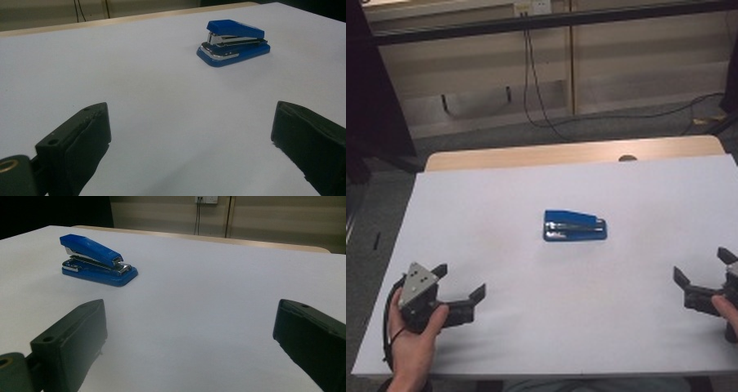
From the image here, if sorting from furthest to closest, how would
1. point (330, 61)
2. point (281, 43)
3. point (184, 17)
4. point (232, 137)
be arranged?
point (184, 17) → point (281, 43) → point (330, 61) → point (232, 137)

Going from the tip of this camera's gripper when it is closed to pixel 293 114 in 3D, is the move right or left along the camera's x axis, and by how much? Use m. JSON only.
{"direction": "right", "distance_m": 0.043}

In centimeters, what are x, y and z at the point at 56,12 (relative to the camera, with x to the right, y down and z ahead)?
(-77.2, -56.6, 116.4)

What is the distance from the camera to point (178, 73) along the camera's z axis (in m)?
0.258

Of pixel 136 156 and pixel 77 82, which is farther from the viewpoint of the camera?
pixel 77 82

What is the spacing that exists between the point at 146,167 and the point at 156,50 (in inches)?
8.27

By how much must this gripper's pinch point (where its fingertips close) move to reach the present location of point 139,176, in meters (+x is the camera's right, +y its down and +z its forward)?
(-0.038, 0.058, 0.035)

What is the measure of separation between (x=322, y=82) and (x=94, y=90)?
1.073ft

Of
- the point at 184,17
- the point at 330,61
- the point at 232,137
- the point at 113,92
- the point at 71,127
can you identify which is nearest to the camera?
the point at 71,127

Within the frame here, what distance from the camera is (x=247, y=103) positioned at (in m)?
0.220

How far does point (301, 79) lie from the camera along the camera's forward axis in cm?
26.7

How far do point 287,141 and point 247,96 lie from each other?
0.513ft

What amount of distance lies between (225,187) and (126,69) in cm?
19.7

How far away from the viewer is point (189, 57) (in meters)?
0.295

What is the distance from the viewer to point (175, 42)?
0.334m

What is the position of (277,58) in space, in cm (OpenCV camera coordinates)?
(18.4, -7.0, 30.9)

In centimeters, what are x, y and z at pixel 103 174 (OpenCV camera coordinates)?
(-5.8, 6.4, 14.7)

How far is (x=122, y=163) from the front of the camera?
156 millimetres

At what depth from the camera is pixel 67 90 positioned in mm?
220

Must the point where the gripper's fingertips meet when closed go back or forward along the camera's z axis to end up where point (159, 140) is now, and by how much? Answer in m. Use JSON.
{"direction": "forward", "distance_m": 0.061}

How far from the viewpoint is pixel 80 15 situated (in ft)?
4.061

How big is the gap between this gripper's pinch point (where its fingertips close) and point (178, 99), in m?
0.105

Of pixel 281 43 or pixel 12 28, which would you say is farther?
pixel 12 28

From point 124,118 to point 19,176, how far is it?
14.3 cm

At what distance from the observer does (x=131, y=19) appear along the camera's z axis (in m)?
0.471

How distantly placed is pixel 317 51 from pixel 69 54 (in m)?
0.446
